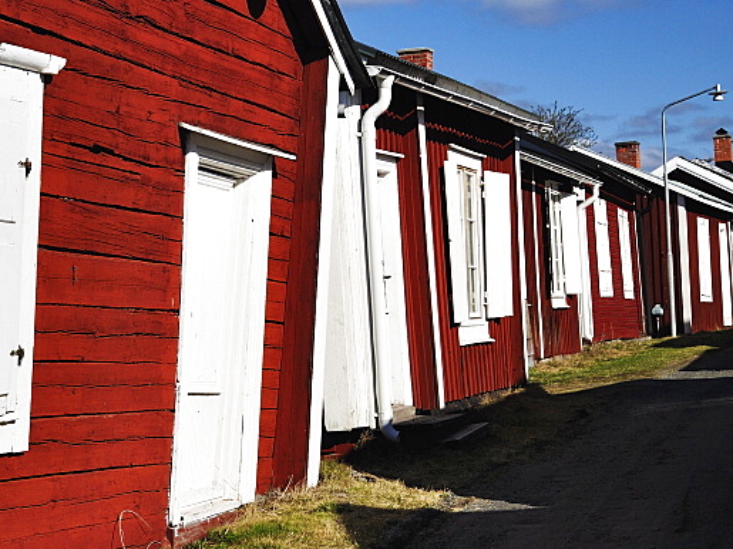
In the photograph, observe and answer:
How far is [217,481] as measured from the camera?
8.28 meters

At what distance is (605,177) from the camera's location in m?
23.3

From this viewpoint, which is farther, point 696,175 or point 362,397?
point 696,175

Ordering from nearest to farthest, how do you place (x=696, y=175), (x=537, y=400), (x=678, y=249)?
(x=537, y=400) < (x=678, y=249) < (x=696, y=175)

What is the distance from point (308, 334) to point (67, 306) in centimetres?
260

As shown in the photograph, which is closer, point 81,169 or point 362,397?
point 81,169

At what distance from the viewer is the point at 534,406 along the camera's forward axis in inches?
546

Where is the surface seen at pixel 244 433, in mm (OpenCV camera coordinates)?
(-814, 1066, 8452)

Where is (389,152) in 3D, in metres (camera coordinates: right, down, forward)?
(0.23, -1.21, 12.23)

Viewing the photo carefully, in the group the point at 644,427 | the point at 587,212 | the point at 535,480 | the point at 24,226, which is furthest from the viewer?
the point at 587,212

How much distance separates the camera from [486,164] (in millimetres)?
14954

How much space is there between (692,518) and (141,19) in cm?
472

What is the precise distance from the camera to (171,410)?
24.9ft

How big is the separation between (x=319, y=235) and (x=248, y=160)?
2.83ft

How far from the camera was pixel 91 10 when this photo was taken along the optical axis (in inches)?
270

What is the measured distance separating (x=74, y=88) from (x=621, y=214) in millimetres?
19292

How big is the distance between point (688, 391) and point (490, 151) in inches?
150

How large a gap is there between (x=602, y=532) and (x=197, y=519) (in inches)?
102

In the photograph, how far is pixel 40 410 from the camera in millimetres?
6422

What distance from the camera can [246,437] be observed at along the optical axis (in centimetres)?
846

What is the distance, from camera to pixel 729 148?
161ft

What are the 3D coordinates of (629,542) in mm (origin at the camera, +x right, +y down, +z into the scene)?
(1638, 1671, 7579)

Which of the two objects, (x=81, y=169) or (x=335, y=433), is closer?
(x=81, y=169)
